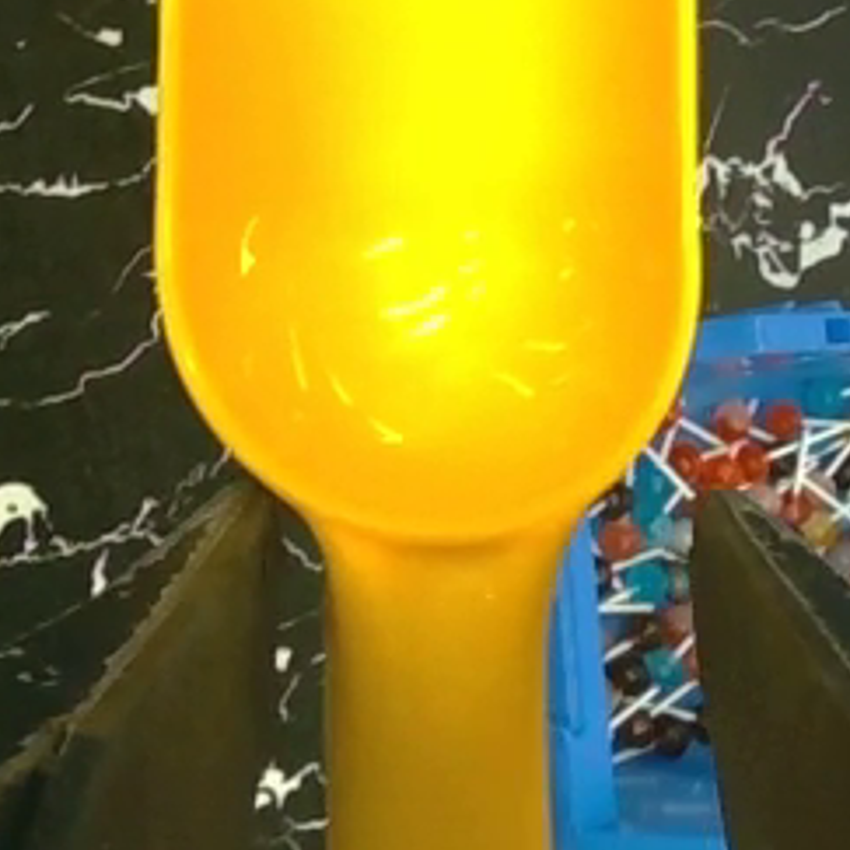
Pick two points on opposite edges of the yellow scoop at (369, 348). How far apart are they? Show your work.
Real size ≈ 5.6 cm
Opposite edges: (173, 348), (687, 348)
Size in pixels = 687 - 173 = 514 px
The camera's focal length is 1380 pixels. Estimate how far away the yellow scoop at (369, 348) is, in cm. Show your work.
Distance = focal length × real size / size in pixels = 1380 × 5.6 / 514 = 15.0 cm
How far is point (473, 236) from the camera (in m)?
0.157
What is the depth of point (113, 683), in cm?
9.3
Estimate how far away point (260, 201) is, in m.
0.153
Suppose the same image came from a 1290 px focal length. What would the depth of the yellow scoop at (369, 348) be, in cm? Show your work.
Distance = focal length × real size / size in pixels = 1290 × 5.6 / 514 = 14.1 cm
